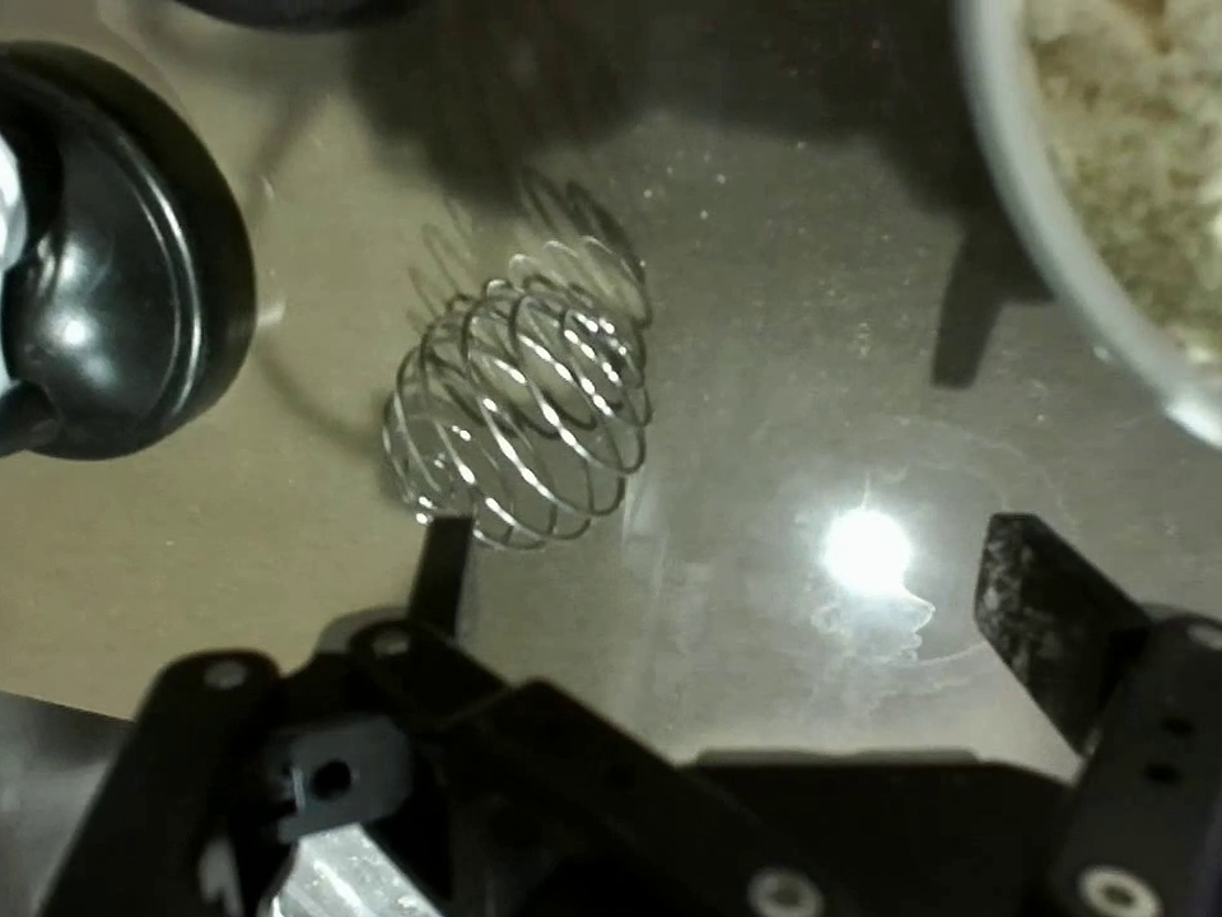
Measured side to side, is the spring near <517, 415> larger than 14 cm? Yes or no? No.
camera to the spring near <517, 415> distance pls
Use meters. About 0.219 m.
